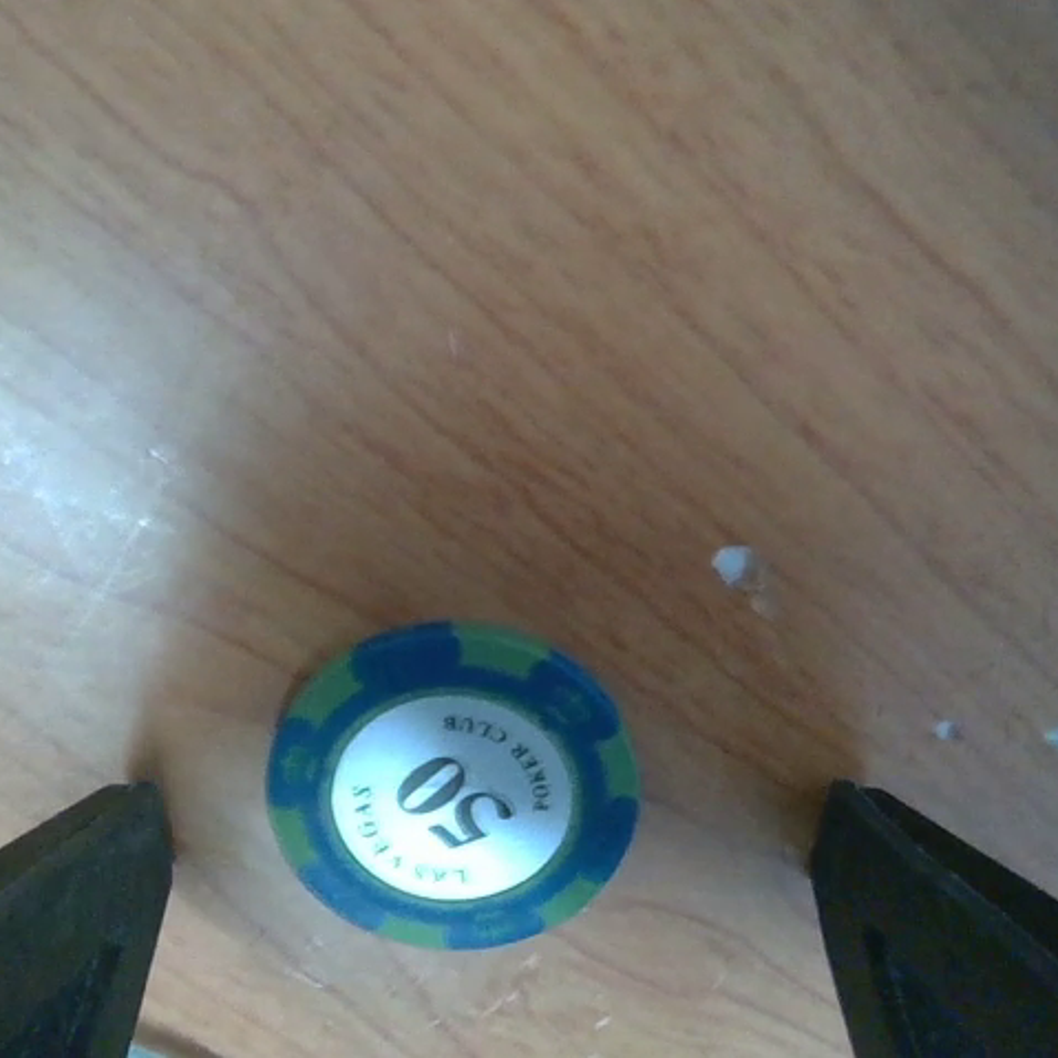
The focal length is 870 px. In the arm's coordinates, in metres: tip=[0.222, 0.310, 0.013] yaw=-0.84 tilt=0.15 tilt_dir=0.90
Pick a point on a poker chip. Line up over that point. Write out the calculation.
Poker chip: pixel (453, 776)
Spot straight below the gripper: (492, 833)
Gap right in the image: about -0.004 m
Gap up in the image: about 0.008 m
Image right, in the arm's axes = (cos(yaw), sin(yaw)) = (cos(-0.84), sin(-0.84)) = (0.667, -0.745)
Image up, in the arm's axes = (-sin(yaw), cos(yaw)) = (0.745, 0.667)
Move = gap right * image right + gap up * image up = -0.004 * (0.667, -0.745) + 0.008 * (0.745, 0.667) = (0.003, 0.008) m
New position = tip + move = (0.222, 0.310) + (0.003, 0.008) = (0.225, 0.318) m
Length of the move = sqrt(0.003^2 + 0.008^2) = 0.009 m
Lined up to begin with (within 0.02 m)? 0.009 < 0.02, so yes
